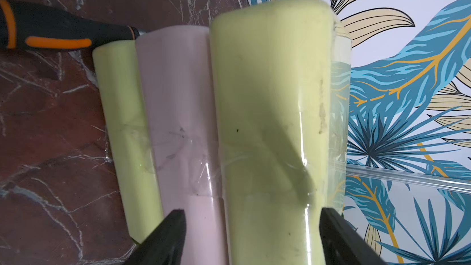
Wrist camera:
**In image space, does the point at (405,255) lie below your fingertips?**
yes

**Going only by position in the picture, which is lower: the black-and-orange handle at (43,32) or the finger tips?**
the finger tips

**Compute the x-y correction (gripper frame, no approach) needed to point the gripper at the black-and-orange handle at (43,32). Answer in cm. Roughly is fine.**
left by 16 cm and up by 7 cm

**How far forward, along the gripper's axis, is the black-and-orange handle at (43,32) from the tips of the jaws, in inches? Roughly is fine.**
4 in

